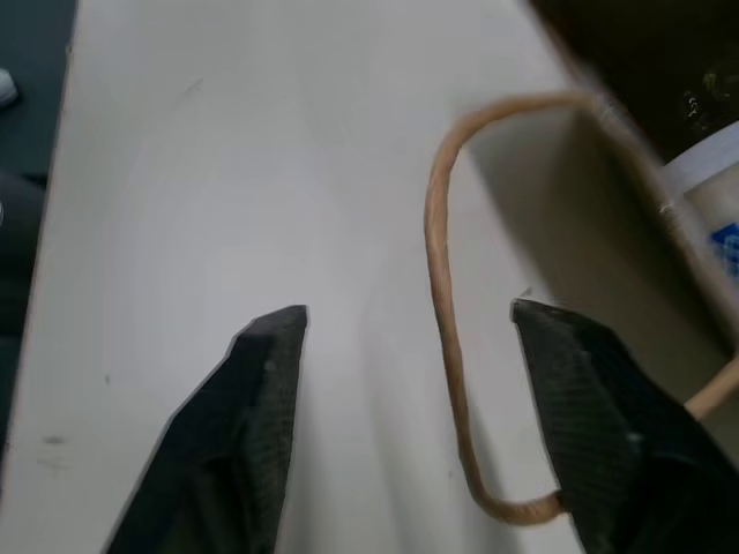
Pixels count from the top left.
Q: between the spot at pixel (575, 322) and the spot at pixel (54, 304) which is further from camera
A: Looks like the spot at pixel (54, 304).
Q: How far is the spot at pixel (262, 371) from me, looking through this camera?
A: Roughly 71 mm.
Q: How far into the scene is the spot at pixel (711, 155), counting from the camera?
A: The spot at pixel (711, 155) sits about 145 mm away.
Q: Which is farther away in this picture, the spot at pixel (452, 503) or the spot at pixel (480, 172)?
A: The spot at pixel (480, 172) is more distant.
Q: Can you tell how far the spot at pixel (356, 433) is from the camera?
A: Around 145 mm.
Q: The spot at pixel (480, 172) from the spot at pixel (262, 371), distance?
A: roughly 151 mm
